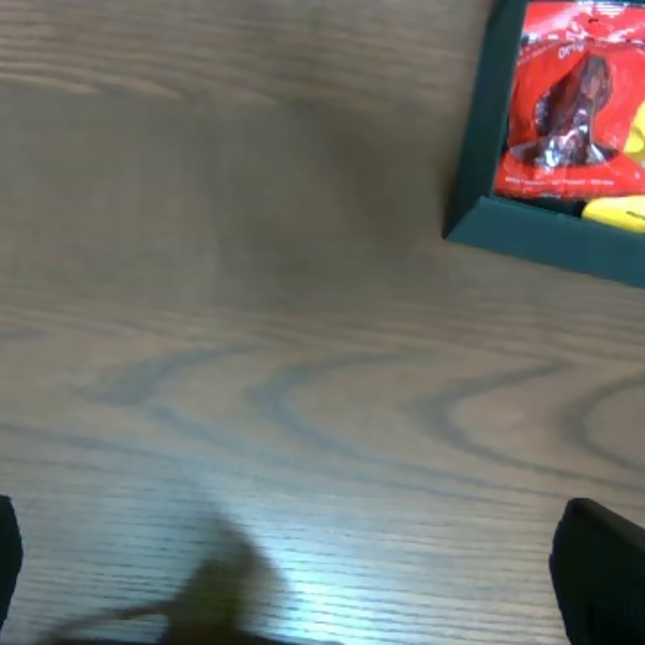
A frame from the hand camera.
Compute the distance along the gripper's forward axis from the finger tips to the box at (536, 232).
Roughly 0.275 metres.
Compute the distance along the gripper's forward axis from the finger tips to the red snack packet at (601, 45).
Roughly 0.339 metres.
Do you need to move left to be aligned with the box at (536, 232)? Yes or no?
No.
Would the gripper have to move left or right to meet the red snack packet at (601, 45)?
Right.
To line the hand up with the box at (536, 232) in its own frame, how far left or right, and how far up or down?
Right 0.158 metres, then down 0.035 metres.
